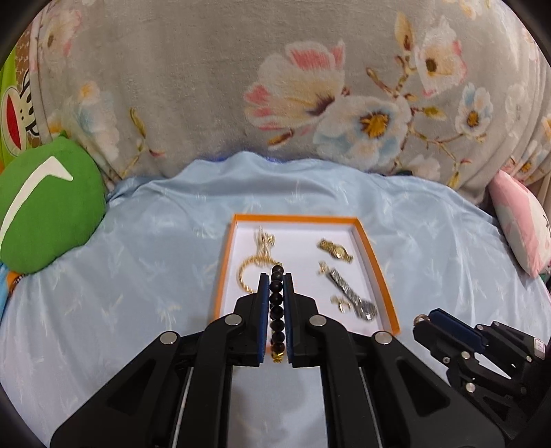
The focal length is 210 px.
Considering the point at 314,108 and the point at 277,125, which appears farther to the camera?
the point at 277,125

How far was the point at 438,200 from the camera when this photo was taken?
15.75 inches

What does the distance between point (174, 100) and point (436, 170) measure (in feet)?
2.12

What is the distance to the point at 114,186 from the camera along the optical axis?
0.40m

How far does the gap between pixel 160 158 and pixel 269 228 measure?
10.86 inches

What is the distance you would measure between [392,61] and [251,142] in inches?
12.76

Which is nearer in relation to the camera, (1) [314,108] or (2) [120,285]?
(2) [120,285]

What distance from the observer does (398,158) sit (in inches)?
17.53

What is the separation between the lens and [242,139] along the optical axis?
39.1 cm

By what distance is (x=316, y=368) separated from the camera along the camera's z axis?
186 millimetres

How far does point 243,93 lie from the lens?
1.034 feet

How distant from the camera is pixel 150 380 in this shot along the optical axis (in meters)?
0.04

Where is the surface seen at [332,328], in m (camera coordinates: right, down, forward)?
(0.021, 0.039, 0.070)

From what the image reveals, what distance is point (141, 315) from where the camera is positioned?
0.21m

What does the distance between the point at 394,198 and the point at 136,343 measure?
49.4 cm

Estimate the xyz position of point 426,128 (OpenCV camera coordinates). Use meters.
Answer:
(0.349, -0.222, 0.363)

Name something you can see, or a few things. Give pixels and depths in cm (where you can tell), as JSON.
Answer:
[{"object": "green cushion", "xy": [45, 210]}, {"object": "dark beaded bracelet", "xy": [276, 300]}, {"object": "pink cushion", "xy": [520, 227]}, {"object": "tray", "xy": [376, 274], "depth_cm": 26.4}, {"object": "floral blanket", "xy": [276, 86], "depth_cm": 30.8}, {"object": "light blue cloth", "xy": [138, 269], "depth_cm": 25.8}]

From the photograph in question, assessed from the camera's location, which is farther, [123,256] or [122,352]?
[123,256]
